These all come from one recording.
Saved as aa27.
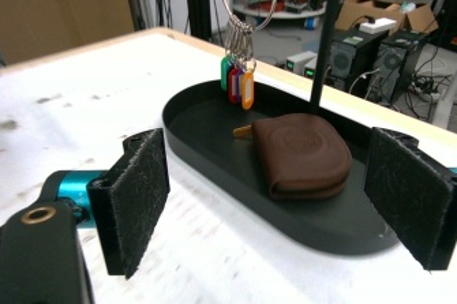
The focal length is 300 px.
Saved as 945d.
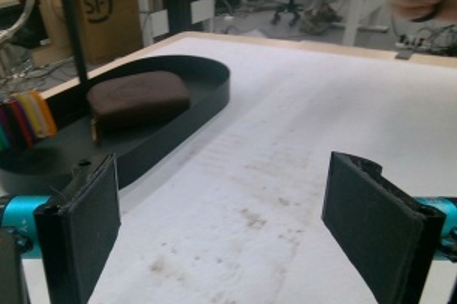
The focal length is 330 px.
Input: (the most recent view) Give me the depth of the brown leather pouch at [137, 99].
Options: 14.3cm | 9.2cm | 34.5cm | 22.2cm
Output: 34.5cm
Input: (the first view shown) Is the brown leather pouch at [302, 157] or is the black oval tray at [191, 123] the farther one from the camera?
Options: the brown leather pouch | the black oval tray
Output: the black oval tray
